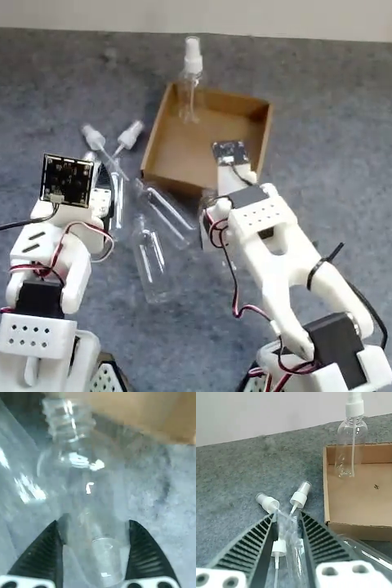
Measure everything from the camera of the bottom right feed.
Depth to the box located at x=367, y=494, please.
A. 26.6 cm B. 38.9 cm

B

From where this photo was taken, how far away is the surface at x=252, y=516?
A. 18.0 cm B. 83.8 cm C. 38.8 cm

C

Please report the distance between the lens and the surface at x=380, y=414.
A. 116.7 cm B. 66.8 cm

B

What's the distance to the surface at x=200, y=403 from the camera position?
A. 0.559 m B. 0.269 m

A

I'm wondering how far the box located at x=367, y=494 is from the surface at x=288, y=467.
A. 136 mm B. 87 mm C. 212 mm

C

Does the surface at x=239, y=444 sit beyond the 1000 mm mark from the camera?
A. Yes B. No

B

